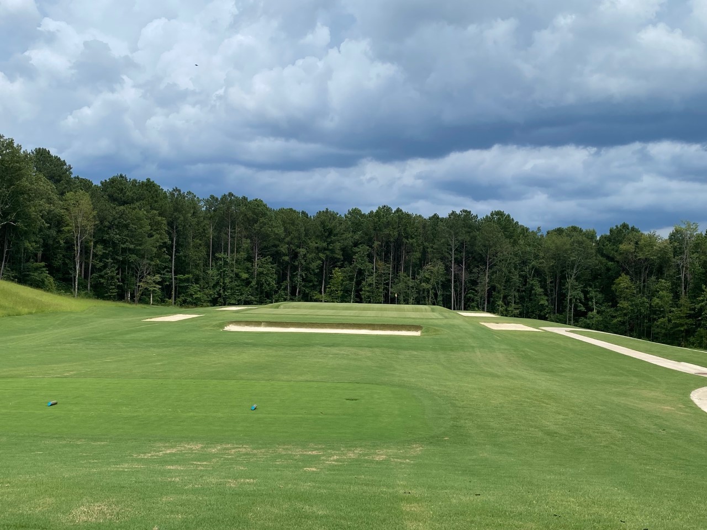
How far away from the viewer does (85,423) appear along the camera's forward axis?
12508 millimetres

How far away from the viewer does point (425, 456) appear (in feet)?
34.0

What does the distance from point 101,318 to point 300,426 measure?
114ft

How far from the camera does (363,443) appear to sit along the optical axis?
444 inches

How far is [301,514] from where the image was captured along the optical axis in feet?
20.3

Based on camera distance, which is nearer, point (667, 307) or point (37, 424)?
point (37, 424)

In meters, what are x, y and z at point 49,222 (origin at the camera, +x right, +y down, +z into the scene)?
(-44.93, -6.25, 74.94)

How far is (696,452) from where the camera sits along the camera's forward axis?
11.8 meters

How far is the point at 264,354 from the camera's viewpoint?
26.3m

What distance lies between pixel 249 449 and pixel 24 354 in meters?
20.4

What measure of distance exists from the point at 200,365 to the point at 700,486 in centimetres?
1909

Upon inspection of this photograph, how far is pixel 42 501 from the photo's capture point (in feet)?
20.7

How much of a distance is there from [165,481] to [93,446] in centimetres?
391

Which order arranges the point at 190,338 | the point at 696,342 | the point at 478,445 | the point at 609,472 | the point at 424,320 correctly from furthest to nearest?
the point at 696,342
the point at 424,320
the point at 190,338
the point at 478,445
the point at 609,472

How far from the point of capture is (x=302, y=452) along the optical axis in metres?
10.3

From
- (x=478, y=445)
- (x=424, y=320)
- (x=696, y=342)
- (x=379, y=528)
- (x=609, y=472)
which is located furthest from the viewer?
(x=696, y=342)

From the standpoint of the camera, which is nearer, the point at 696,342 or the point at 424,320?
the point at 424,320

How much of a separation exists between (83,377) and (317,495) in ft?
49.8

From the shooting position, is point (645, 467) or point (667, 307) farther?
point (667, 307)

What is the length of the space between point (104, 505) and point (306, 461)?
405 cm

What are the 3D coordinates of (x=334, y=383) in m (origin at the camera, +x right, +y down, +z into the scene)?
(-0.67, 4.32, 18.39)

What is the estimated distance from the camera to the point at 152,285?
77250 millimetres

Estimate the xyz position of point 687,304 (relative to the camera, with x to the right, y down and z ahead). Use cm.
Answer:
(4377, 517, 6625)
